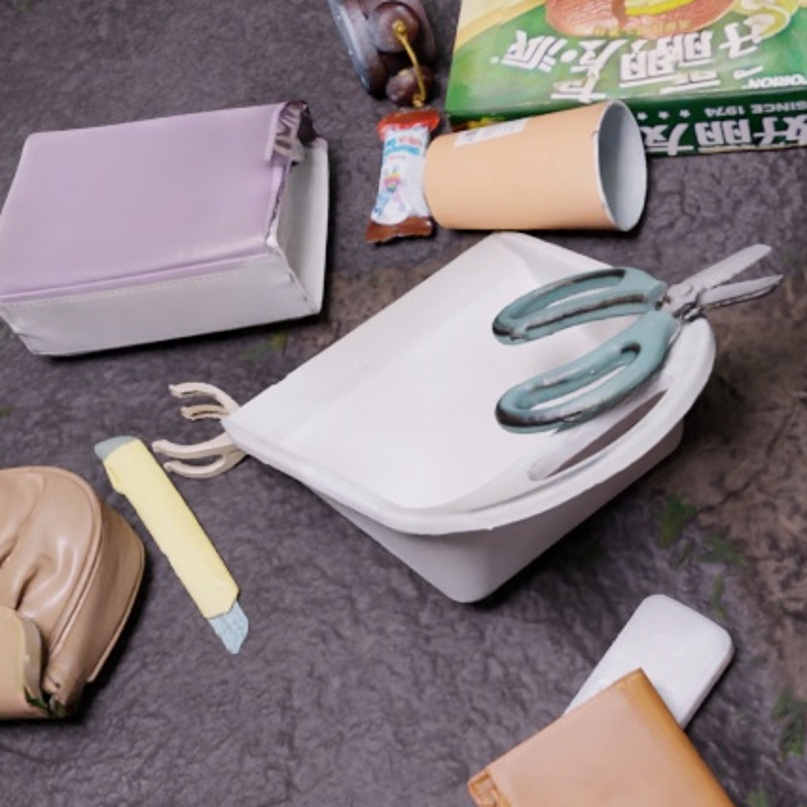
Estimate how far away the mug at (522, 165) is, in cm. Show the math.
Edge pixels: (423, 170), (648, 168)
Physical span across the view ≈ 13.8 cm
Span in pixels = sqrt((648 - 423)^2 + (170 - 168)^2) = 225 px
Focal length ≈ 1740 px
Depth = focal length * physical span / span in pixels = 1740 * 13.8 / 225 = 106.7 cm
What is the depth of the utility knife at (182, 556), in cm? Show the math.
Edge pixels: (106, 439), (246, 639)
Physical span across the view ≈ 14.4 cm
Span in pixels = sqrt((246 - 106)^2 + (639 - 439)^2) = 244 px
Depth = focal length * physical span / span in pixels = 1740 * 14.4 / 244 = 102.7 cm
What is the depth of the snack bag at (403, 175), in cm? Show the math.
Edge pixels: (405, 109), (399, 240)
Physical span across the view ≈ 8.5 cm
Span in pixels = sqrt((405 - 399)^2 + (240 - 109)^2) = 131 px
Depth = focal length * physical span / span in pixels = 1740 * 8.5 / 131 = 112.9 cm
